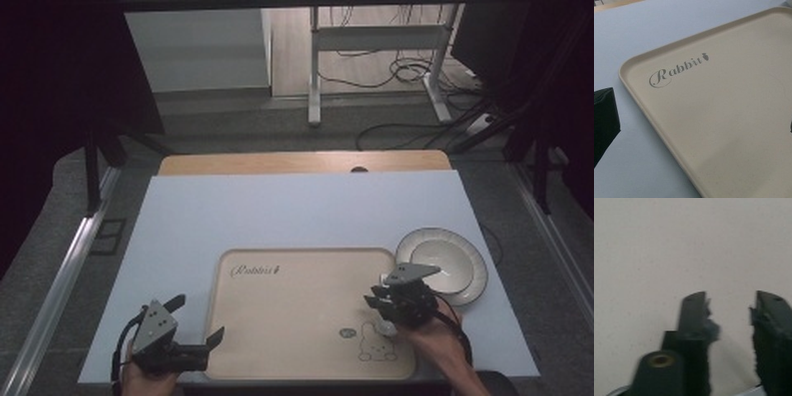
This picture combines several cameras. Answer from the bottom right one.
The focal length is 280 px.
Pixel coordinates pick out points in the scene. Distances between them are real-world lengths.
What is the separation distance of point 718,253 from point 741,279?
0.068ft

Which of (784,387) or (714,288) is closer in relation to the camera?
(784,387)

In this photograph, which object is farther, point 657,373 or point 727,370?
point 727,370

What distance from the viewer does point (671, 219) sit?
16.9 centimetres

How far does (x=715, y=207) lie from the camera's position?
17.1 centimetres

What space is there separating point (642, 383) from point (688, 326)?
0.024 m

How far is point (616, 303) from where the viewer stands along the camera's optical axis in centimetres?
14.6

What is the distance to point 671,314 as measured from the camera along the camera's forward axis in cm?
14.0

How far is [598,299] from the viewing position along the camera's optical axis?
0.147 meters

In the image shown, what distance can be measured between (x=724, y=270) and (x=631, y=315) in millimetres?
54

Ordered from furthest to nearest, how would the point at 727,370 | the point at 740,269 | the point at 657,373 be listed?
1. the point at 740,269
2. the point at 727,370
3. the point at 657,373

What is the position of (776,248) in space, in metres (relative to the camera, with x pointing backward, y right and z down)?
(-0.154, 0.046, -0.027)

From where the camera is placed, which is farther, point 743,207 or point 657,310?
point 743,207

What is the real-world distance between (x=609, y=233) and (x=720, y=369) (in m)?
0.101

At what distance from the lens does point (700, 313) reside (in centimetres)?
9.0

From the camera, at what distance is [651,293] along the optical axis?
0.481 ft

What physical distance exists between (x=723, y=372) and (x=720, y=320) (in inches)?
0.97

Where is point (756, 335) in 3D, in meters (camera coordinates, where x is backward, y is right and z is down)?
(-0.097, 0.022, 0.013)

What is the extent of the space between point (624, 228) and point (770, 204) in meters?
0.088

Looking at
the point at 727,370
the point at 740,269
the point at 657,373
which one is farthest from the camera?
the point at 740,269

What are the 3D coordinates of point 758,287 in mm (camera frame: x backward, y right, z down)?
(-144, 34, -5)

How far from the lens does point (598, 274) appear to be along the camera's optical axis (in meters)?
0.154

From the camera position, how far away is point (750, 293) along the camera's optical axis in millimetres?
143
